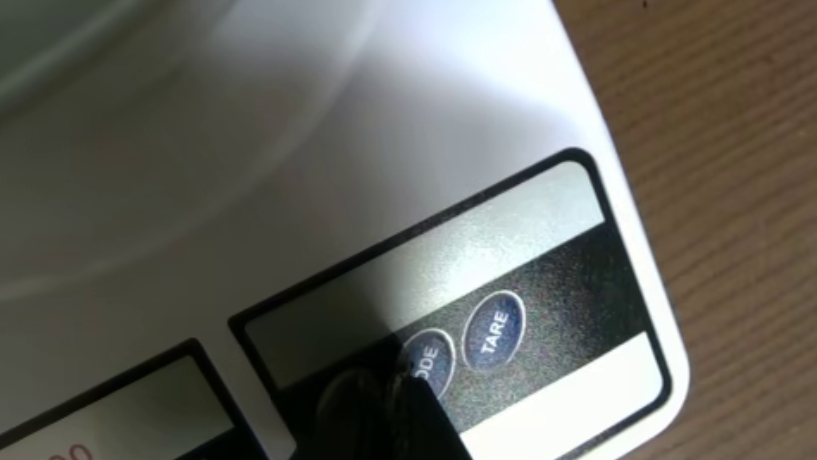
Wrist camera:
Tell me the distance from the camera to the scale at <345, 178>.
0.090 m

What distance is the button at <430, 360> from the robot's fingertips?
0.012 m

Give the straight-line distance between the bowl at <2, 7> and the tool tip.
0.091 m

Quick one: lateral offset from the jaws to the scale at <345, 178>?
left 0.005 m

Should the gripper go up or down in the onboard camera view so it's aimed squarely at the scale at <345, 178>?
up

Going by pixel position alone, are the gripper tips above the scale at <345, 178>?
no

